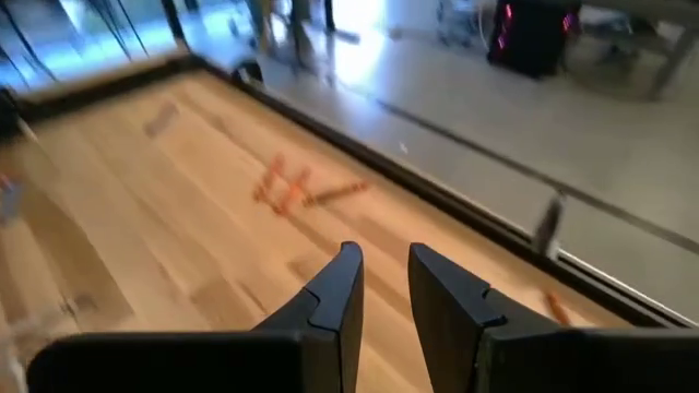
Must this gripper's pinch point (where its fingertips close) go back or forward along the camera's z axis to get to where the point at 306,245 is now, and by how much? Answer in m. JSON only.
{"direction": "forward", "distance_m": 0.292}

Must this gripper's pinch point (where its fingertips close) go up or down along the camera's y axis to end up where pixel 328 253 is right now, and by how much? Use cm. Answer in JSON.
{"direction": "down", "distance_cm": 4.5}

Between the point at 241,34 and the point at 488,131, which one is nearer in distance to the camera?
the point at 488,131

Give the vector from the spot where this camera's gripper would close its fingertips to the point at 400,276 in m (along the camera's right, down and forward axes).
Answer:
(0.036, 0.066, 0.262)

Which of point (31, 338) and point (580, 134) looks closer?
point (31, 338)

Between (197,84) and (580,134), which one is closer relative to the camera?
(197,84)

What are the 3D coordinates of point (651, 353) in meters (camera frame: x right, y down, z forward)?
(0.029, 0.016, 0.035)

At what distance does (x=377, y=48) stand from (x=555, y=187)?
1.948 metres

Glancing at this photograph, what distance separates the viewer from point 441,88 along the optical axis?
254.3 cm

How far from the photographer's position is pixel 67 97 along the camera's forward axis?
61.4 centimetres

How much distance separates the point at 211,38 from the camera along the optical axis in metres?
3.084

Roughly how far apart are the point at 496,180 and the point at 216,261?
170.3 centimetres

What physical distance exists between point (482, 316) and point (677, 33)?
131.71 inches

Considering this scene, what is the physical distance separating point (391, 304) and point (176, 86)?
1.956 ft

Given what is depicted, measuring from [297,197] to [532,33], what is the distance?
8.922 feet

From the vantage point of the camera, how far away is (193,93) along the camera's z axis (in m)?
0.660

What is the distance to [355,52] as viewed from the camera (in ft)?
9.847

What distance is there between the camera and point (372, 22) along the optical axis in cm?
350.3

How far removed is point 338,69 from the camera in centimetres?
276.7

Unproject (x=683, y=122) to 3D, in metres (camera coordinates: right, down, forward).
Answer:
(2.066, -0.464, 2.215)

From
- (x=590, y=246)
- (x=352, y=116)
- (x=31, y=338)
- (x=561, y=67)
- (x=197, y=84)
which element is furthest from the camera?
(x=561, y=67)

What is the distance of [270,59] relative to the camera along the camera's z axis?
2.911 metres

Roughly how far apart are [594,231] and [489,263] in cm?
152.2

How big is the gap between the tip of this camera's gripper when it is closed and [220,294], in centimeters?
29.8

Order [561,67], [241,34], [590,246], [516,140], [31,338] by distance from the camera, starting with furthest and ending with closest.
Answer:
[241,34]
[561,67]
[516,140]
[590,246]
[31,338]

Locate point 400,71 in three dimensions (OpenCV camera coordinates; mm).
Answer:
(342, -970, 2747)

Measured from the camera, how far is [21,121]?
0.556 meters
